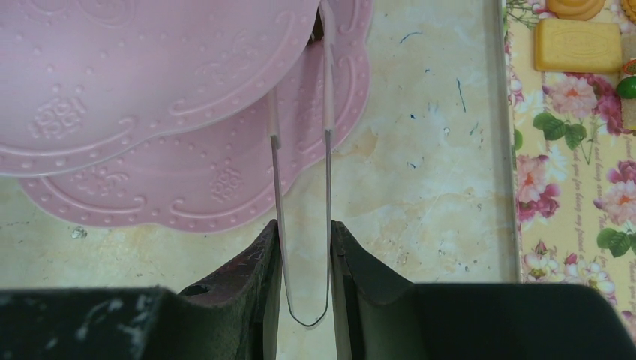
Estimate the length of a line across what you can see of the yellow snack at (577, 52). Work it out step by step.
Physical size ≈ 3.5 cm
Opposite edges: (577, 72), (579, 21)
Apparent size = sqrt((579 - 577)^2 + (72 - 21)^2) = 51 px
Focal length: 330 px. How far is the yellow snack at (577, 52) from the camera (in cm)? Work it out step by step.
Depth = focal length * physical size / apparent size = 330 * 3.5 / 51 = 22.6 cm
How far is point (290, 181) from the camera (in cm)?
21.5
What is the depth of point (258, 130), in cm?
21.5
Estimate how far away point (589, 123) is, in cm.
22.4
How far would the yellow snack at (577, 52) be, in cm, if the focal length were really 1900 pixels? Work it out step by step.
Depth = focal length * physical size / apparent size = 1900 * 3.5 / 51 = 130.4 cm
